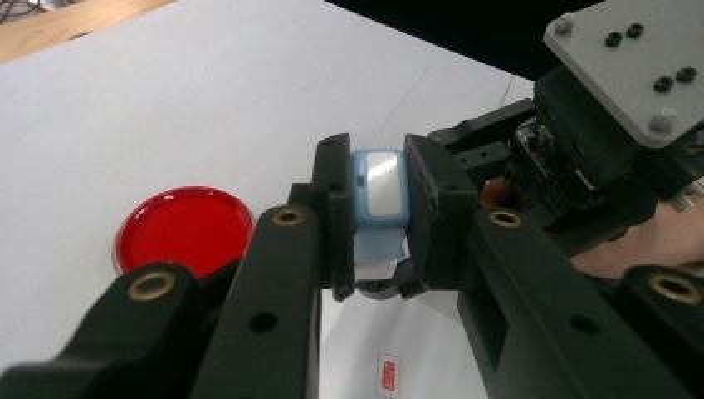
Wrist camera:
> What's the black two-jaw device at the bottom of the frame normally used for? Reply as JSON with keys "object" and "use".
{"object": "robot gripper", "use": "grasping and moving objects"}
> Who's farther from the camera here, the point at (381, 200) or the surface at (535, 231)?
The point at (381, 200)
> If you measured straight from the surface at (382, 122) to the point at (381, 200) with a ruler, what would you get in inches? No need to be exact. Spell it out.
Ten inches
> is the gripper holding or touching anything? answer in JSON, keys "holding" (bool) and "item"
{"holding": true, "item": "small light blue object with a white panel"}
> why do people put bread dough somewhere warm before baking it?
Warmth makes the yeast more active, so the dough rises faster.
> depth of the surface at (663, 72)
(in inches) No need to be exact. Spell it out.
Four inches
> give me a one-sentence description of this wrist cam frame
A black robot gripper is in front of a white tabletop with a round red object on the left, a second black mechanism on the right, and a small light blue and white item between the jaws.
